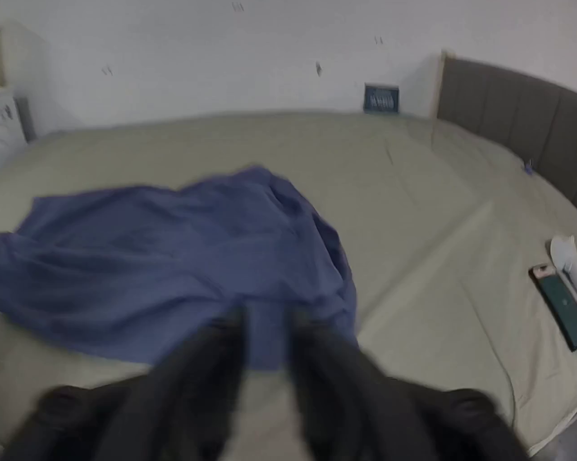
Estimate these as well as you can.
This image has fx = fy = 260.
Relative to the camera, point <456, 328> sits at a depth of ten inches.
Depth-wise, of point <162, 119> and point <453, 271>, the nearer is point <453, 271>.
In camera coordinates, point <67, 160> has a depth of twenty-three inches.
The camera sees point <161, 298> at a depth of nine inches.
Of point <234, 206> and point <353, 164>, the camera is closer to point <234, 206>.
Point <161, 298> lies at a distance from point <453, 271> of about fourteen inches.
